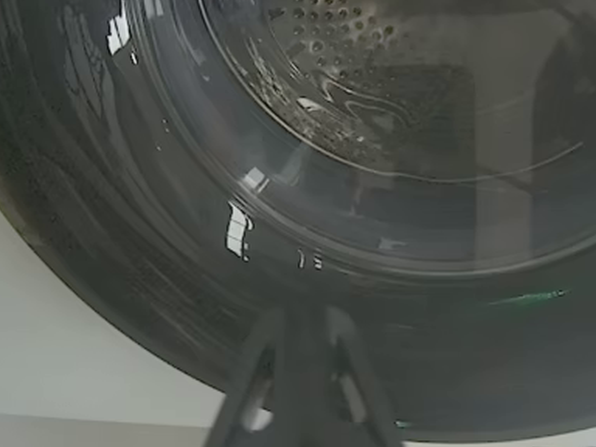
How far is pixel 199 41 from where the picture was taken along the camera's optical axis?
0.364 m

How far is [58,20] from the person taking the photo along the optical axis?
0.336 metres

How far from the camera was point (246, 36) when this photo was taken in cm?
36.2

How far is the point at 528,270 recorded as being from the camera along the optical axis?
376 millimetres

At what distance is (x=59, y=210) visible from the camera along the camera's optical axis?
37.5 centimetres

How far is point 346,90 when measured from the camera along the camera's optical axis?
0.367 metres

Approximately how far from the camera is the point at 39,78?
0.346 m

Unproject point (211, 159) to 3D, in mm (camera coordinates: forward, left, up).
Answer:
(385, 42, 32)

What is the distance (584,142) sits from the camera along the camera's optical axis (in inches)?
13.65

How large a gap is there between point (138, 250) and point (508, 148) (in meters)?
0.188

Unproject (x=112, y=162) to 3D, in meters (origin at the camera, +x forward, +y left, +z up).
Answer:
(0.368, 0.087, 0.029)

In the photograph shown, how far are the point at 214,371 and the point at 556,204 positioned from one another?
19.6 cm

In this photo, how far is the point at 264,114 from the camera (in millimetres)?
380

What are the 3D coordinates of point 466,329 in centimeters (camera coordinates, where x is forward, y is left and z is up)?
(38.9, -8.8, -5.5)
